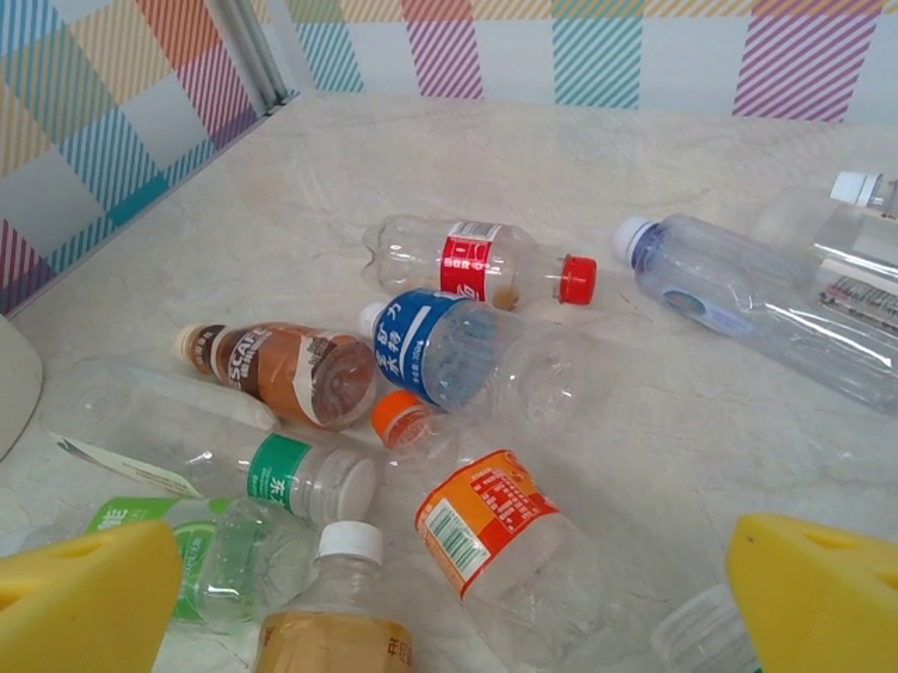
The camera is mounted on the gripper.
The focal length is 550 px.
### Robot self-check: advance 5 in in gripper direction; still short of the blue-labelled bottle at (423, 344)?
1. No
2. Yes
2.

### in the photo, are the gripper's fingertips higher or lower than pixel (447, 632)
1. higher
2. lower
1.

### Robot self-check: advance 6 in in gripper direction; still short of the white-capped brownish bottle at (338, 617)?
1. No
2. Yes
1.

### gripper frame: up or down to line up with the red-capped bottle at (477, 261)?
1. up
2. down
2.

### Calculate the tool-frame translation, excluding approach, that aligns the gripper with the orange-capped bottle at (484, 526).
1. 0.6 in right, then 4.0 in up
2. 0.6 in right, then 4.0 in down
2.

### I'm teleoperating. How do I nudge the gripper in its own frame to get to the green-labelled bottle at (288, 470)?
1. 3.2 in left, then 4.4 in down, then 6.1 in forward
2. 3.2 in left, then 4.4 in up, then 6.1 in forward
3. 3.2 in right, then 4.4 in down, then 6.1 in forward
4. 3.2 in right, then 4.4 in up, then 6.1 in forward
1.

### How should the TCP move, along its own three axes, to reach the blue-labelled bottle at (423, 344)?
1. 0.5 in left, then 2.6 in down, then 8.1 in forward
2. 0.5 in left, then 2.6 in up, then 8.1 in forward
1.

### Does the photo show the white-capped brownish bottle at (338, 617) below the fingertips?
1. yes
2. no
1.

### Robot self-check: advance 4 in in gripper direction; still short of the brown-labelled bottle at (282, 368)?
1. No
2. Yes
2.

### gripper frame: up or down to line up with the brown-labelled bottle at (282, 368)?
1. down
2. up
1.

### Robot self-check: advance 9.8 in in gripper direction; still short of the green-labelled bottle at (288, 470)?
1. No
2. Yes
1.

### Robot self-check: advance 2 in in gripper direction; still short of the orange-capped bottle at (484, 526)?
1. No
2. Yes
2.

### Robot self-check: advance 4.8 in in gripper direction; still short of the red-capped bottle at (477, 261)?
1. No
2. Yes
2.

